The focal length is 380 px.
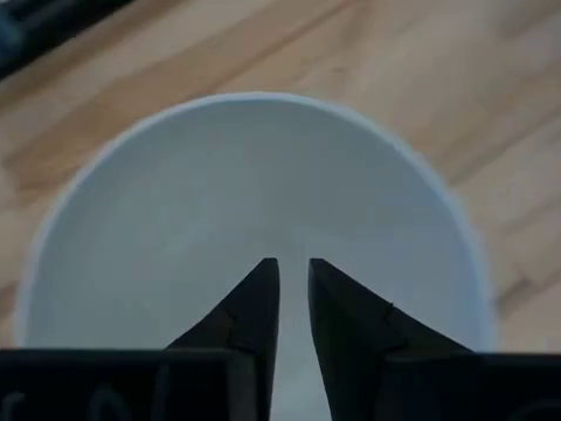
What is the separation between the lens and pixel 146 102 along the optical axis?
0.20 metres

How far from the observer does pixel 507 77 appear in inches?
8.32

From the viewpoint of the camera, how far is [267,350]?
0.197ft

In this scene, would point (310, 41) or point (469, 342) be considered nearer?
point (469, 342)

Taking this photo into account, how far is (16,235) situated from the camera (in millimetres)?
185

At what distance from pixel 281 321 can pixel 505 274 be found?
0.391 ft

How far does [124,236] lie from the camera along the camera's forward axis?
0.476ft

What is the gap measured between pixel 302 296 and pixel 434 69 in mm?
142

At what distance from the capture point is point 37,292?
0.12 metres

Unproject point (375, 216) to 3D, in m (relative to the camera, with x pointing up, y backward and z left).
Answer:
(-0.003, -0.154, -0.038)

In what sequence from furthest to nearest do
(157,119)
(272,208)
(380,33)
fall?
(380,33), (272,208), (157,119)

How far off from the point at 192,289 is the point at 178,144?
3.33 inches

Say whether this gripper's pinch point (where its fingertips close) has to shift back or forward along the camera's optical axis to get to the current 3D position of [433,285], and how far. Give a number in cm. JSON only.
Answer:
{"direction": "forward", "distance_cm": 3.0}

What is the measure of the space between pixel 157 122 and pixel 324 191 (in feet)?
0.25

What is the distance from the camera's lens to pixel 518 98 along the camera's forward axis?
0.21 metres

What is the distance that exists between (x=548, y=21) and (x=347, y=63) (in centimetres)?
11.7

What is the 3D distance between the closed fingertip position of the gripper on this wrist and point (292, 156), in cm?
5.9

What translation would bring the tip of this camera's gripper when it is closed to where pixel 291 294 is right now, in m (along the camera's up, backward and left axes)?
(-0.022, -0.082, 0.000)

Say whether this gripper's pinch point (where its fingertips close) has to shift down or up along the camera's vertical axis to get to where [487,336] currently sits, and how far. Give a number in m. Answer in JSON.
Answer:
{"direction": "down", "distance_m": 0.020}

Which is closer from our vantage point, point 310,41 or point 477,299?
point 477,299

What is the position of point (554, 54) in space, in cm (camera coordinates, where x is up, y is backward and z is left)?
(8.6, -21.4, -15.2)

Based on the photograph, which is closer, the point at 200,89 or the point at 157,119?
the point at 157,119

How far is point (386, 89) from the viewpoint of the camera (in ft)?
0.68

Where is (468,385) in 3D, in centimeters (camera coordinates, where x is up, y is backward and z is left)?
(-1.8, -4.0, -2.0)

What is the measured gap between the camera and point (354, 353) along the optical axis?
0.229 ft

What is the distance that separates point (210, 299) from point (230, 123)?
0.314ft

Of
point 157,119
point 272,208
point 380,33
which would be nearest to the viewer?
point 157,119
